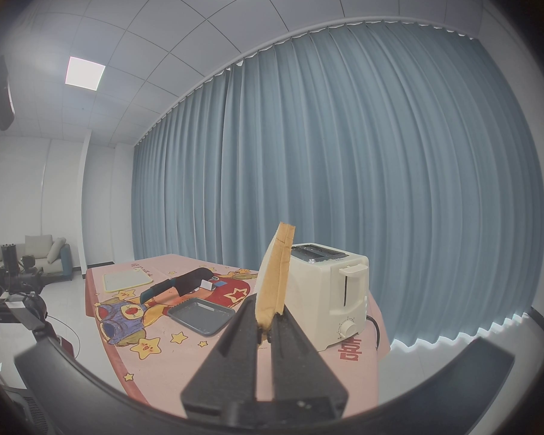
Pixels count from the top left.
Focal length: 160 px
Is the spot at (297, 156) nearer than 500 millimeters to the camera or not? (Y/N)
N

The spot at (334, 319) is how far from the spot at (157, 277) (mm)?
668

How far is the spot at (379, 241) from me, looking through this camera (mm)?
862

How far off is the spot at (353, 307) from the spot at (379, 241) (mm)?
819

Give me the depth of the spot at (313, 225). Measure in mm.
1035

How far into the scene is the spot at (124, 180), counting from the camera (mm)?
2658

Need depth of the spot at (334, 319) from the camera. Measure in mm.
221

